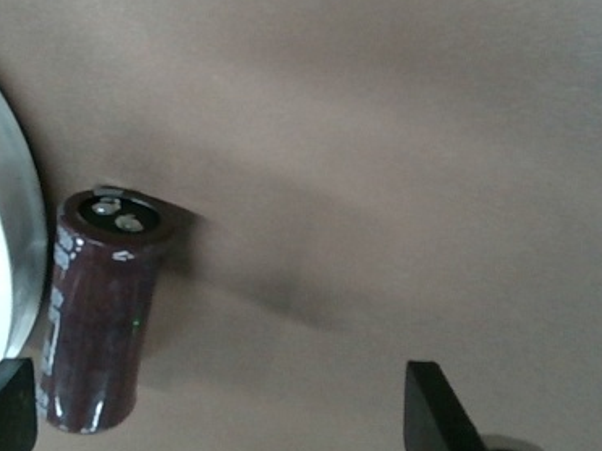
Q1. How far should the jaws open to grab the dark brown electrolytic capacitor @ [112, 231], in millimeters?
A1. Best guess: 25 mm.

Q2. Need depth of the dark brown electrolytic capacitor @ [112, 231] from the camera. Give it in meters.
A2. I'd estimate 0.155 m.

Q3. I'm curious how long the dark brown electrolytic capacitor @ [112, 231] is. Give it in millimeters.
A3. Best guess, 66 mm.

